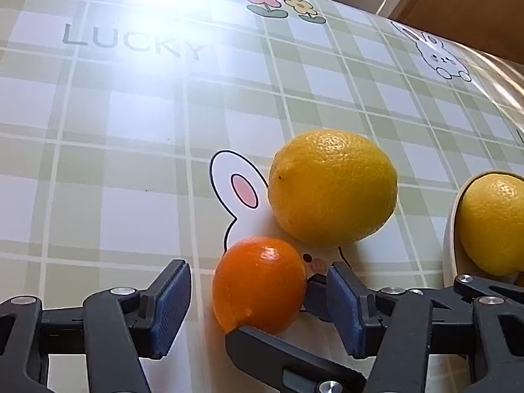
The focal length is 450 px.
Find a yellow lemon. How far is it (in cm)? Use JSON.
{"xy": [330, 179], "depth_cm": 18.4}
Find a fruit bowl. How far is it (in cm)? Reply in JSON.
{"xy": [451, 256], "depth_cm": 21.3}
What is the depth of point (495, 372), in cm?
6.2
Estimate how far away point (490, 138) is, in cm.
36.2
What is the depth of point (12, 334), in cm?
7.5
